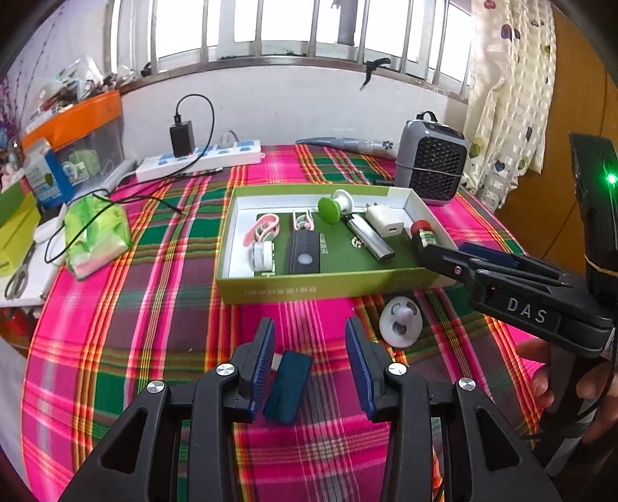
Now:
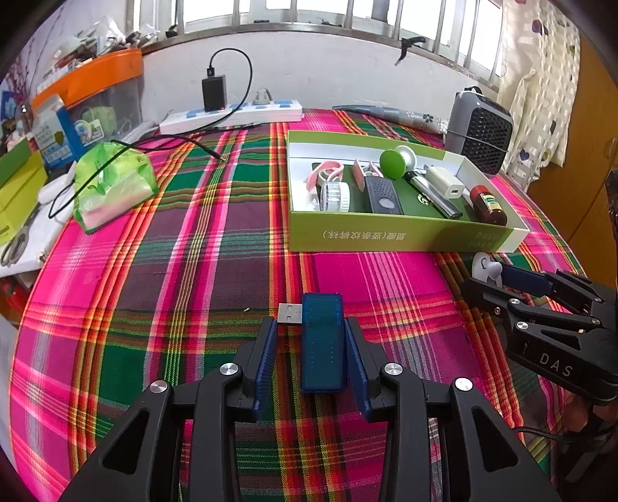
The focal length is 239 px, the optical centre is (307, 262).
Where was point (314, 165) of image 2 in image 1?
[257, 217]
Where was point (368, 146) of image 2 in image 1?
[309, 192]
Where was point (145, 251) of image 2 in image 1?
[123, 301]
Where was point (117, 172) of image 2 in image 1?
[98, 226]
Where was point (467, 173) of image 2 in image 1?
[413, 206]
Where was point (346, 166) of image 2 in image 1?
[285, 216]
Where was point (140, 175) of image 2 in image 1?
[116, 234]
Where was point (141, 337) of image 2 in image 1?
[122, 367]
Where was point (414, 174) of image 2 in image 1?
[351, 216]
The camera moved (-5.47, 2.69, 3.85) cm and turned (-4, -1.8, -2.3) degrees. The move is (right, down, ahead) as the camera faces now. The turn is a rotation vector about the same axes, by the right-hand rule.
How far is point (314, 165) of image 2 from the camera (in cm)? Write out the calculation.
Same point in image 1: (257, 217)
Lens distortion: small
With the camera's turn undone = (257, 217) rotated by (4, 1.8, 2.3) degrees = (266, 198)
Parallax in x = 266 - 314 = -48 px
Pixels from centre = 266 - 307 = -41 px
Depth = (focal length * move right - pixels from centre * move ahead) / parallax = (239 * (-5.47) - (-41) * 3.85) / (-48) = (-1307.33 - (-157.85)) / (-48) = -1149.48 / (-48) = 23.9 cm
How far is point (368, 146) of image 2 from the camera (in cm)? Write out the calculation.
Same point in image 1: (309, 192)
Lens distortion: too large to triangulate
Depth: about 24.1 cm
